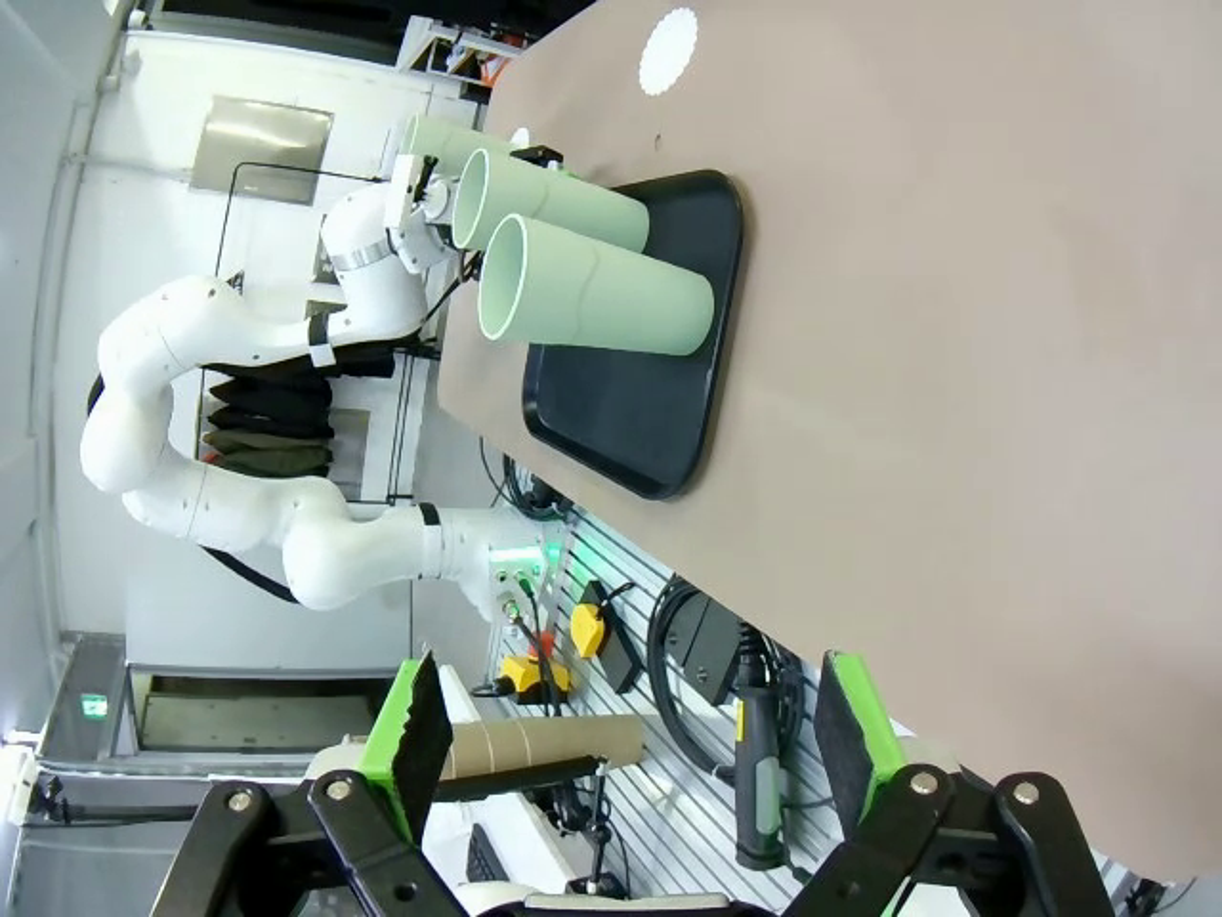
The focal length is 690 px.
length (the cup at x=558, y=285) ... 17 cm
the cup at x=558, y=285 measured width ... 7 cm
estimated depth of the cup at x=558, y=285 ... 43 cm
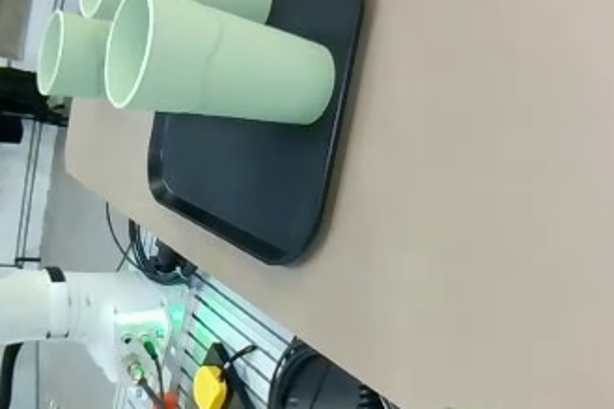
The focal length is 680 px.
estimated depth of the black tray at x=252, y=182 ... 61 cm
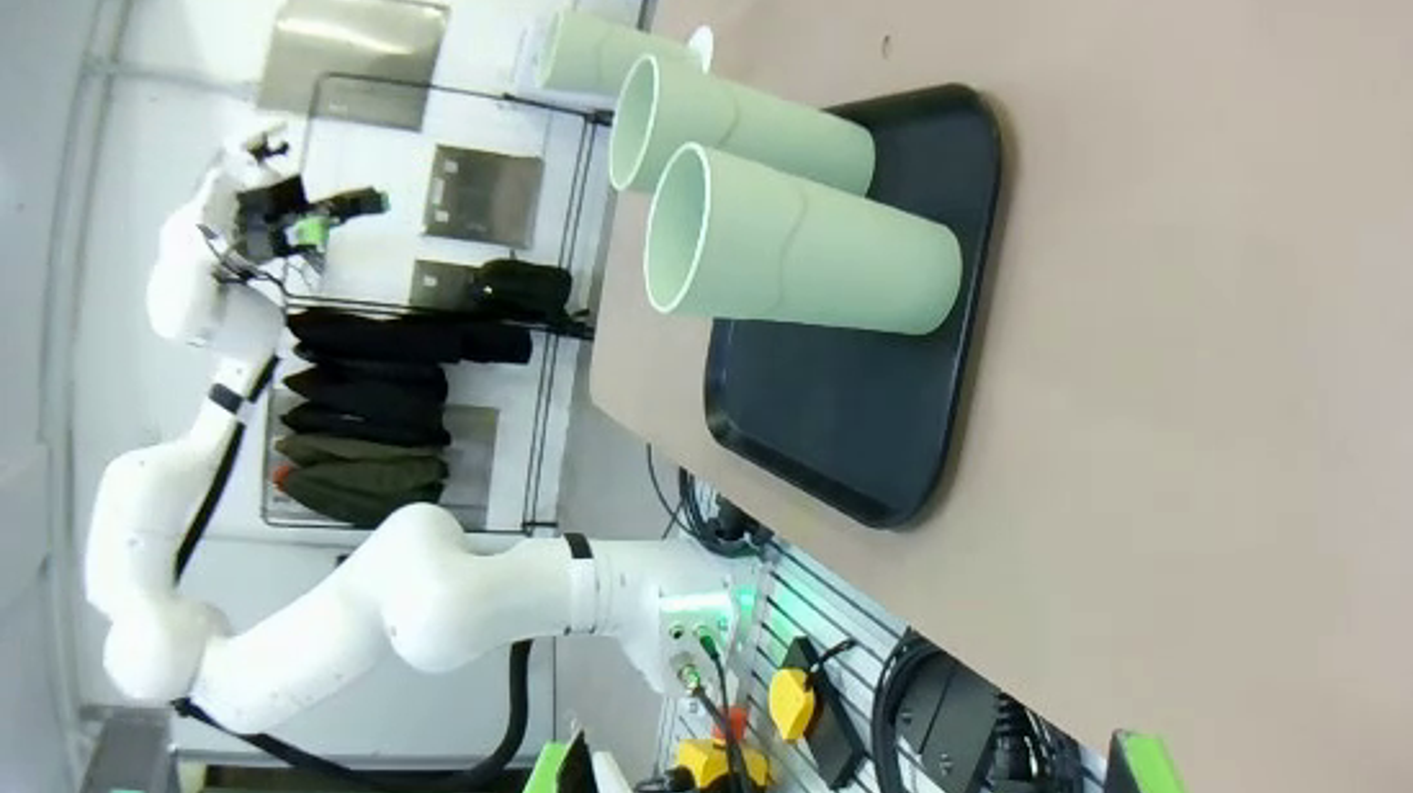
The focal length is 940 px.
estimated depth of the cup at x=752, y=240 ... 43 cm
